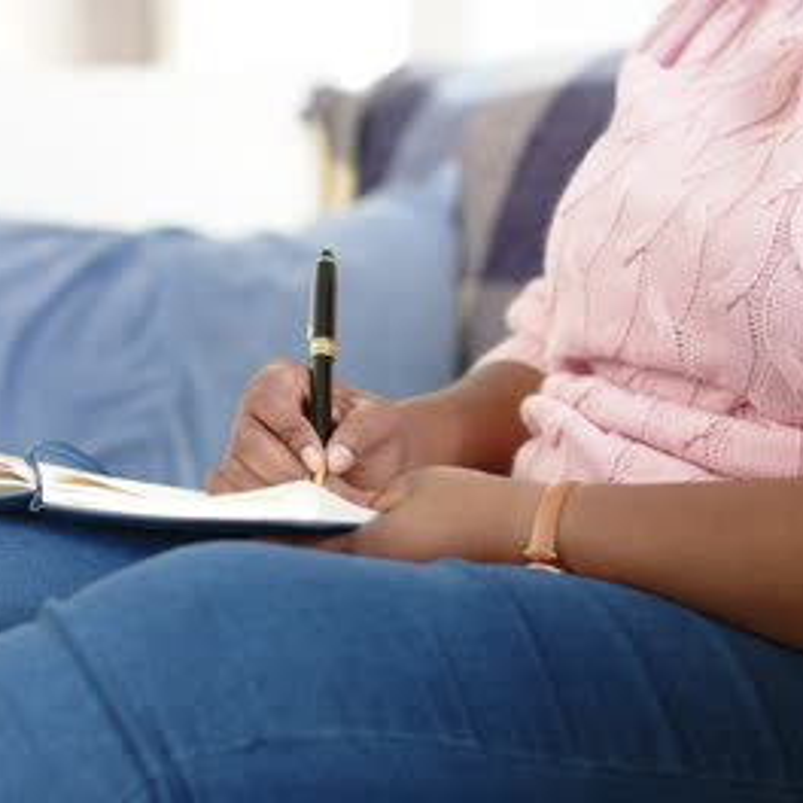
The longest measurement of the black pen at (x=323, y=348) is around 0.12m.
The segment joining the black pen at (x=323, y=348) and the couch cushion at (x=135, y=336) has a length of 0.57m.
